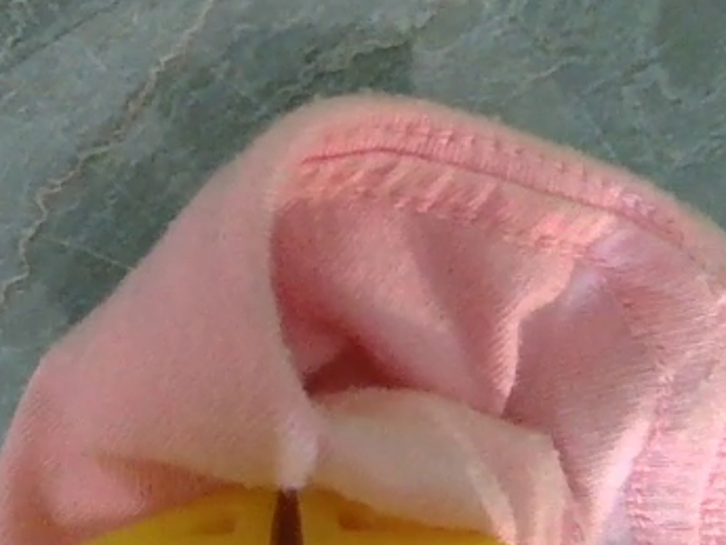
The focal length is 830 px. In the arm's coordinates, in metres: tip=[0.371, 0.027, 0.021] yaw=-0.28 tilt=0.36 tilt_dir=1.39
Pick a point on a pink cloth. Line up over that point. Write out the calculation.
Pink cloth: pixel (419, 310)
Spot straight below the gripper: (291, 494)
Offset right in the picture ≈ 0.014 m
Offset up in the picture ≈ 0.025 m
Picture right, in the arm's axes = (cos(yaw), sin(yaw)) = (cos(-0.28), sin(-0.28)) = (0.961, -0.276)
Picture up, in the arm's axes = (-sin(yaw), cos(yaw)) = (0.276, 0.961)
Move = offset right * picture right + offset up * picture up = 0.014 * (0.961, -0.276) + 0.025 * (0.276, 0.961) = (0.020, 0.020) m
New position = tip + move = (0.371, 0.027) + (0.020, 0.020) = (0.391, 0.047) m
Distance to move = sqrt(0.020^2 + 0.020^2) = 0.028 m
Lined up to begin with (within 0.02 m)? 0.028 >= 0.02, so no
